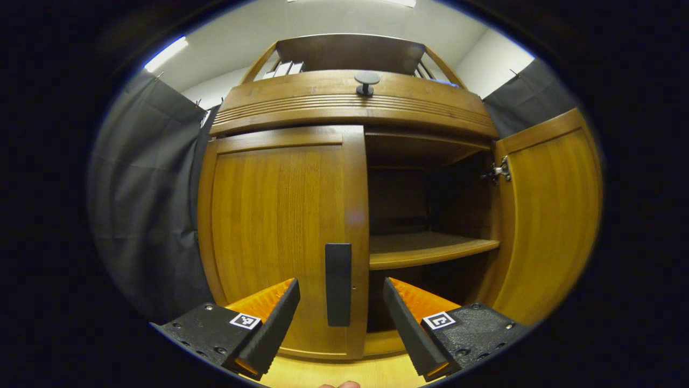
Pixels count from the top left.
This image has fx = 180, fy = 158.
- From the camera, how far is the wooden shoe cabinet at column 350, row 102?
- Estimated at 23.8 cm.
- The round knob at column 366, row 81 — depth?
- Around 20.4 cm.
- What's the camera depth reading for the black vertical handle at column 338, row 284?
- Around 17.7 cm.
